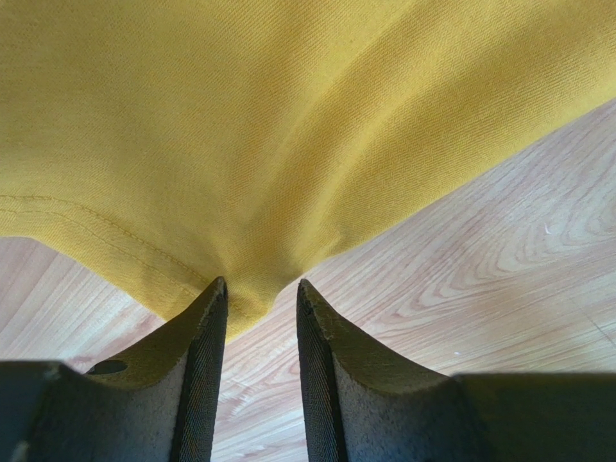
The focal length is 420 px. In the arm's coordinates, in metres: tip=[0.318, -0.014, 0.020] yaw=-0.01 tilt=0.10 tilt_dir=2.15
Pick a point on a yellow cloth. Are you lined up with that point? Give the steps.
Yellow cloth: at (199, 138)
Going straight down, the gripper lands at: (262, 283)
Gap right in the image ~ -0.018 m
Gap up in the image ~ 0.056 m
Image right, in the arm's axes = (cos(yaw), sin(yaw)) = (cos(-0.01), sin(-0.01)) = (1.000, -0.010)
Image up, in the arm's axes = (-sin(yaw), cos(yaw)) = (0.010, 1.000)
Move = gap right * image right + gap up * image up = -0.018 * (1.000, -0.010) + 0.056 * (0.010, 1.000) = (-0.017, 0.056) m
Target = tip + move = (0.318, -0.014) + (-0.017, 0.056) = (0.301, 0.042) m
Length of the move = sqrt((-0.017)**2 + 0.056**2) = 0.059 m
Lined up (within 0.02 m)? 0.059 >= 0.02, so no
